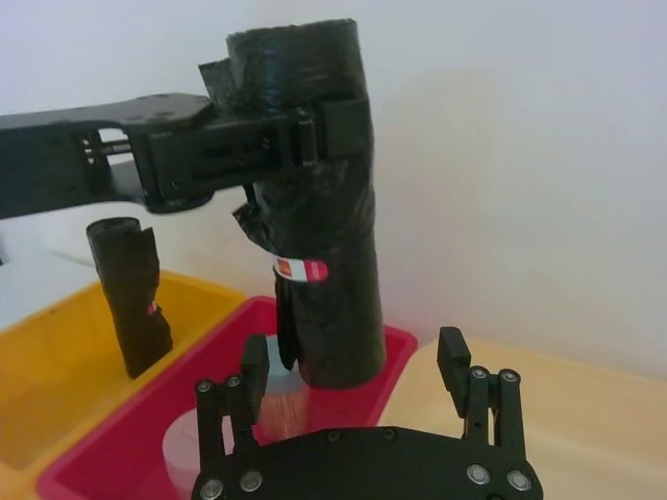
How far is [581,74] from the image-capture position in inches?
11.50

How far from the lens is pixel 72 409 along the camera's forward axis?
393 mm

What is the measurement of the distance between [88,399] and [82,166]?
0.370 meters

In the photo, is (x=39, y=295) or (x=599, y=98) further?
(x=39, y=295)

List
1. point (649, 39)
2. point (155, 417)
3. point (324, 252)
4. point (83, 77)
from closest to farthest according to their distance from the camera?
point (324, 252) < point (649, 39) < point (155, 417) < point (83, 77)

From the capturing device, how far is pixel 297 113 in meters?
0.127

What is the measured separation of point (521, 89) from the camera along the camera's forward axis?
0.313m

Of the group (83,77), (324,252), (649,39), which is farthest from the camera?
(83,77)

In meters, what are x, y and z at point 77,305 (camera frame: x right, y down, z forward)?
(-0.275, 0.060, 0.433)

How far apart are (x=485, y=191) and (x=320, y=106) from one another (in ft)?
0.859

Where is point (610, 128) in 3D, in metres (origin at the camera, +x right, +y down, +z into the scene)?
(0.201, -0.089, 0.297)

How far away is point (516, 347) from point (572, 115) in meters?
0.222

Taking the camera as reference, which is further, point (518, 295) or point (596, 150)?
point (518, 295)

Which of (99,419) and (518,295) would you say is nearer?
(99,419)

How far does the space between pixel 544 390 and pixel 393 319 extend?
6.49 inches

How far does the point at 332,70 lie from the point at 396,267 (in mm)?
317

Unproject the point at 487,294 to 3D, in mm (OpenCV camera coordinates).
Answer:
(147, 43, 397)

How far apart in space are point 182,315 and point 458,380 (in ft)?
1.311

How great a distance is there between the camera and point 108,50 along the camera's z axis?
18.50 inches

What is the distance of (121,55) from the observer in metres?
0.465

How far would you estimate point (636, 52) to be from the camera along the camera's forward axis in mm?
273

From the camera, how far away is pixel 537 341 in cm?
39.2

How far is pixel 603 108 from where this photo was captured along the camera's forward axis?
294 millimetres
